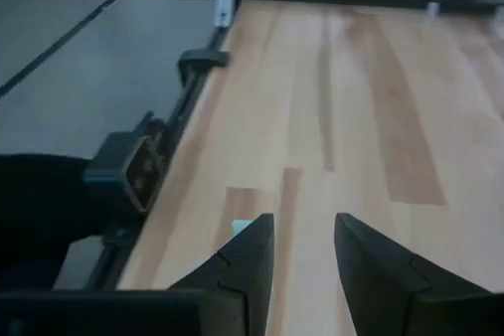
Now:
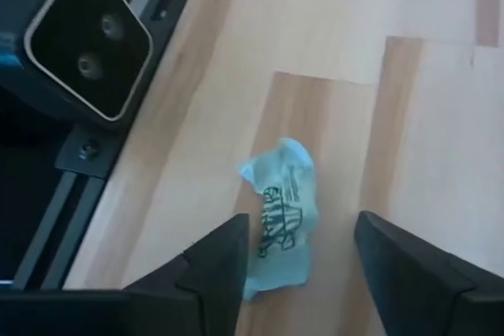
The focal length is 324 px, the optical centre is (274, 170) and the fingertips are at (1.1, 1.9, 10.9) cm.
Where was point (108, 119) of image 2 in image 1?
[142, 211]
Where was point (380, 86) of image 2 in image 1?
[282, 193]
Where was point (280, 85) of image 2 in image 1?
[231, 194]
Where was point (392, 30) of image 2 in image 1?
[286, 164]
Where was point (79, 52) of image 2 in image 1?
[137, 177]
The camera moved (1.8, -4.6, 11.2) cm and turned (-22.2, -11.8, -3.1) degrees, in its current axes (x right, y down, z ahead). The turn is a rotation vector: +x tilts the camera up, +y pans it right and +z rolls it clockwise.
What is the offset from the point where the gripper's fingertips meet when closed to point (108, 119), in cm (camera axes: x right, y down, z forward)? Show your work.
In image 1: (142, 211)
Lens distortion: small
Without the rotation = (142, 211) rotated by (22.2, 11.8, 3.1) degrees = (214, 79)
Shift in x = 214 - 108 = 106 px
Pixels from centre = 214 - 274 = -60 px
Depth = (focal length * move right - pixels from centre * move ahead) / shift = (324 * 1.8 - (-60) * 11.2) / 106 = (583.2 - (-672)) / 106 = 1255.2 / 106 = 11.8 cm
Right of the camera = (x - centre x) * depth / focal length = (108 - 274) * 11.8 / 324 = -6.0 cm
Down from the camera = (y - centre y) * depth / focal length = (119 - 170) * 11.8 / 324 = -1.9 cm
From the fingertips = (right, down, depth) - fingertips = (-6.0, -1.9, 11.8) - (1.1, 1.9, 10.9) = (-7.1, -3.8, 0.9) cm
Is that point where the fingertips would close? no
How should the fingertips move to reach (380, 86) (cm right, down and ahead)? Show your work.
In image 1: (282, 193)
Lens distortion: small, but the point shifts too little to triangulate reliably
Estimated depth ~ 12.8 cm
Right of the camera = (x - centre x) * depth / focal length = (380 - 274) * 12.8 / 324 = 4.2 cm
Down from the camera = (y - centre y) * depth / focal length = (86 - 170) * 12.8 / 324 = -3.3 cm
From the fingertips = (right, down, depth) - fingertips = (4.2, -3.3, 12.8) - (1.1, 1.9, 10.9) = (3.1, -5.2, 1.9) cm
Is that point where the fingertips would close? no
